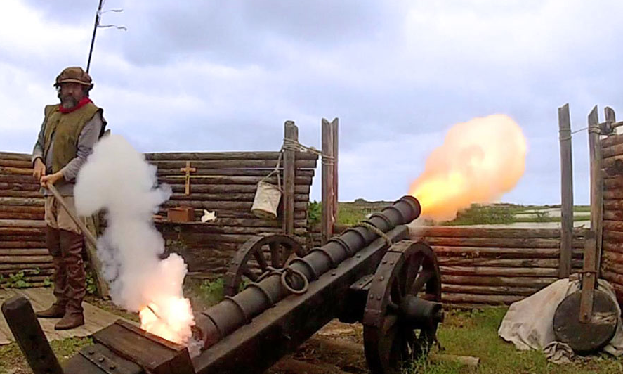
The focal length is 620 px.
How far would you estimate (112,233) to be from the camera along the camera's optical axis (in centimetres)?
369

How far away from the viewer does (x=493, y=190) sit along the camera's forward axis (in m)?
6.14

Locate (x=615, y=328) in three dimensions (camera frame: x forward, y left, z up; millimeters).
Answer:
(5394, -2645, -1231)

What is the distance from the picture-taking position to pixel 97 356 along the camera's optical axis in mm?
2909

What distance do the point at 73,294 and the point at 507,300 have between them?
14.6 feet

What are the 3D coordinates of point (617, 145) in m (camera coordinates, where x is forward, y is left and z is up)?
(6.08, -3.02, 0.41)

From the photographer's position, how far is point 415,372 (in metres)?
4.50

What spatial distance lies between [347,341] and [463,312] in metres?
1.83

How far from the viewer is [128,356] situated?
9.35 feet

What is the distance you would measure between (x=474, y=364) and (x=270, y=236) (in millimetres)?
2015

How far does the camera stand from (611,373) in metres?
4.88

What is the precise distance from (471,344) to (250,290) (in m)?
2.62

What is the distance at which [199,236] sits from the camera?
311 inches

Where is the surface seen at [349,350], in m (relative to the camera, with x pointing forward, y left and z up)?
(5.19, -0.32, -1.37)

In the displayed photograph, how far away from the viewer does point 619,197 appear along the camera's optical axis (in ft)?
19.7

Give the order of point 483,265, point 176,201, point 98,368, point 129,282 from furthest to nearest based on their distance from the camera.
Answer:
point 176,201 → point 483,265 → point 129,282 → point 98,368

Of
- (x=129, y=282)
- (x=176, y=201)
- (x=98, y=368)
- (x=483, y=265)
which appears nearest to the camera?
(x=98, y=368)

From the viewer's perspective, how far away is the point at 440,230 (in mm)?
7013

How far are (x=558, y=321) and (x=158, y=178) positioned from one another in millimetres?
5170

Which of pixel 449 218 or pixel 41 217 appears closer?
pixel 449 218

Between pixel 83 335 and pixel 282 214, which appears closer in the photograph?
pixel 83 335

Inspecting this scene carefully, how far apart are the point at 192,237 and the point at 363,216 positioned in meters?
2.46

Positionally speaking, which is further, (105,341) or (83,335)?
(83,335)
